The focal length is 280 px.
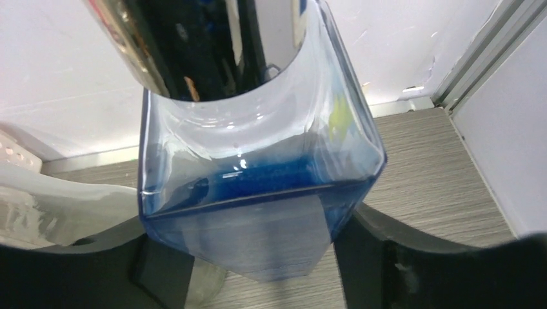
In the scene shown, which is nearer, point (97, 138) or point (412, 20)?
point (412, 20)

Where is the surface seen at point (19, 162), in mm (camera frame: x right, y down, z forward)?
(-301, 6, 331)

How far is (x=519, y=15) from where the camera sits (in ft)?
0.928

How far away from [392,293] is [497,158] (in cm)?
38.2

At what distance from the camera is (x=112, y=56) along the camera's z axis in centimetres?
26.6

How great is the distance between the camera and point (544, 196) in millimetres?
298

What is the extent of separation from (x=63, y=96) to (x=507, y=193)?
532 millimetres

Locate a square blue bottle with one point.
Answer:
[258, 187]

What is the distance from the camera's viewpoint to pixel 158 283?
0.284 ft

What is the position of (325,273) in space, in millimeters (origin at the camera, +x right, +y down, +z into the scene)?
(59, 124, 298)

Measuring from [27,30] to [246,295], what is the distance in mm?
315

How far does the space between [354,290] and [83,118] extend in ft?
1.179

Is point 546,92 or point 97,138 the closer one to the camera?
point 546,92

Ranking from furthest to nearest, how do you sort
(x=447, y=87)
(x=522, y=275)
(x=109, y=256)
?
(x=447, y=87), (x=109, y=256), (x=522, y=275)

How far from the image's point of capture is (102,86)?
0.295m

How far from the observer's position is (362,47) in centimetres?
30.9

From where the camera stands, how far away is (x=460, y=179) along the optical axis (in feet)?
1.109

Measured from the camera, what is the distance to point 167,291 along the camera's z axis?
0.308 feet
